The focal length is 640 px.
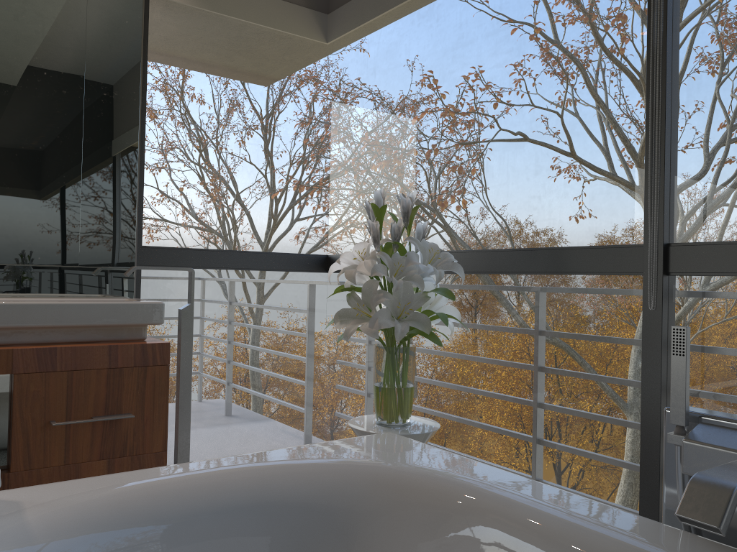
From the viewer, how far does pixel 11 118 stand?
245 centimetres

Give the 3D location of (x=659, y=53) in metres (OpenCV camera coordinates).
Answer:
(0.85, -0.63, 1.86)

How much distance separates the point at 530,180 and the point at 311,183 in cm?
252

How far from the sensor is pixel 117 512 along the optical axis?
1285 mm

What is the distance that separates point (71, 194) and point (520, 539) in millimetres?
2160

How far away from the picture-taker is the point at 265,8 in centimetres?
310

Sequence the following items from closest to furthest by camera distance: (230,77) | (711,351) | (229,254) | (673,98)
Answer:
(229,254) < (711,351) < (673,98) < (230,77)

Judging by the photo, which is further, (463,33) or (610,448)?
(610,448)

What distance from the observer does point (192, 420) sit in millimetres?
8194

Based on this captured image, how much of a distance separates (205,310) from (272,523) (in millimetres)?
4027

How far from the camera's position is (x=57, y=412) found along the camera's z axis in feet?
7.01

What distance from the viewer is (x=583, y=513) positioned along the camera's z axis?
4.13 feet

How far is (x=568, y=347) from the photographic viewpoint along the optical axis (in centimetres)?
1393

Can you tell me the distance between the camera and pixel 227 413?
28.2ft

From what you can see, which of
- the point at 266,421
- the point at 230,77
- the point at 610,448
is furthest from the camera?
the point at 610,448

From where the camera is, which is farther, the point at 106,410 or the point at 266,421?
the point at 266,421

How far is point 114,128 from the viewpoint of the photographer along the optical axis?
2689mm

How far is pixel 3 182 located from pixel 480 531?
215cm

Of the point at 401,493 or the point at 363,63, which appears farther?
the point at 363,63

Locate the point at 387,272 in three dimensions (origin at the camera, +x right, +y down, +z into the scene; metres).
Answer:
(0.06, 0.01, 2.12)

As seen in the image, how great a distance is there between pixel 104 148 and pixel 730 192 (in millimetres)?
13315

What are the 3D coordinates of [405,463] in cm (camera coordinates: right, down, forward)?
(9, 48, 158)

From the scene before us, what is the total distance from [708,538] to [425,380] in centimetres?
574
